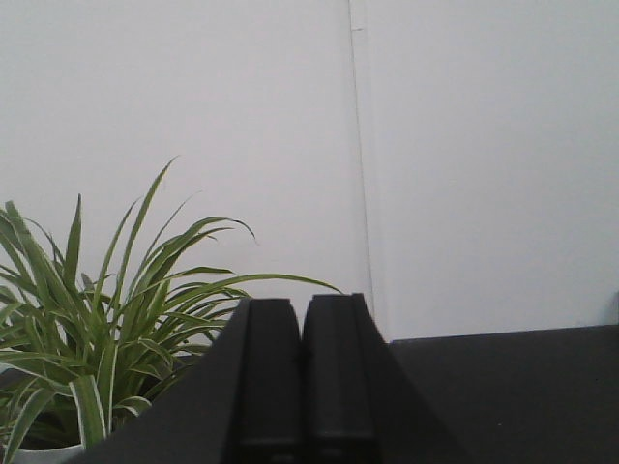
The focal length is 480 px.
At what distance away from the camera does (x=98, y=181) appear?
0.874 meters

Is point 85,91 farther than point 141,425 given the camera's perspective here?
Yes

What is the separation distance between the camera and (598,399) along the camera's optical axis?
2.147 ft

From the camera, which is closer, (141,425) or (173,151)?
(141,425)

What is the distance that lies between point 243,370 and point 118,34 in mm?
878

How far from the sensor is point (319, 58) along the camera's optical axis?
0.833m

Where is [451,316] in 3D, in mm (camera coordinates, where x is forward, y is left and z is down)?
(892, -282, 195)

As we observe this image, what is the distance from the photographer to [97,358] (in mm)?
490

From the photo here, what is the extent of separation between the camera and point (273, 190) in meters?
0.866

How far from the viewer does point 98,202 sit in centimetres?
88.0

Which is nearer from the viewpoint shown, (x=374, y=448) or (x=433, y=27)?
(x=374, y=448)

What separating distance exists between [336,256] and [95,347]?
0.477 meters

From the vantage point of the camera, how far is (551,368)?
745 millimetres

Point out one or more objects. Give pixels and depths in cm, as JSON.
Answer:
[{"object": "green spider plant", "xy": [107, 330], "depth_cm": 52.1}]

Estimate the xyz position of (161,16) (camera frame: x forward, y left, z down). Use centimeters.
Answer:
(83.2, 23.9, -33.8)

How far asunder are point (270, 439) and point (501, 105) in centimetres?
86.7

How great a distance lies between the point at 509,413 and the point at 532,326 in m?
0.293

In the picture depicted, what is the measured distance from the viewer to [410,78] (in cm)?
83.3
